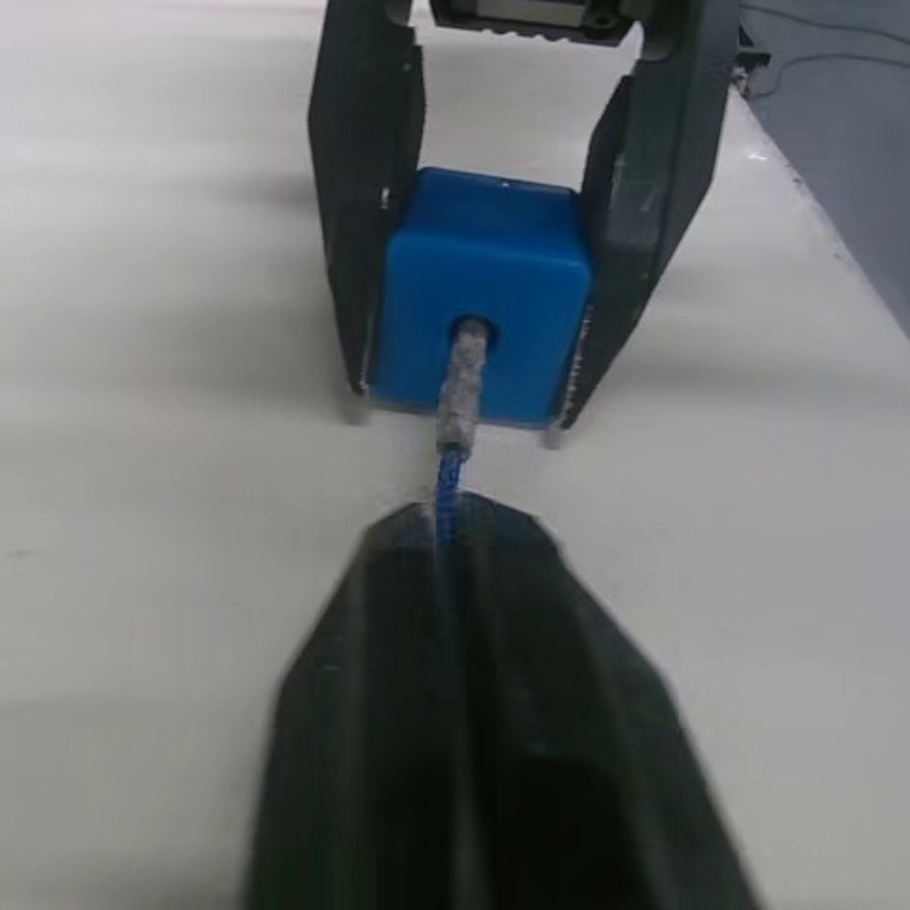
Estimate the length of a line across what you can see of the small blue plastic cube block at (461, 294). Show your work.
Physical span ≈ 2.9 cm
Edge pixels: (386, 282), (583, 314)
Span in the image = √((583 - 386)² + (314 - 282)²) = 200 px
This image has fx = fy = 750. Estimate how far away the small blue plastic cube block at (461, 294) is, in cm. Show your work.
Depth = focal length · physical span / span in the image = 750 · 2.9 / 200 = 10.9 cm
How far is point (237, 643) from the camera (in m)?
0.094
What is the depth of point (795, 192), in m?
0.180
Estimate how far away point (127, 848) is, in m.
0.078
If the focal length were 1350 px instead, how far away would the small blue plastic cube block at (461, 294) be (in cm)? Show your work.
Depth = focal length · physical span / span in the image = 1350 · 2.9 / 200 = 19.6 cm
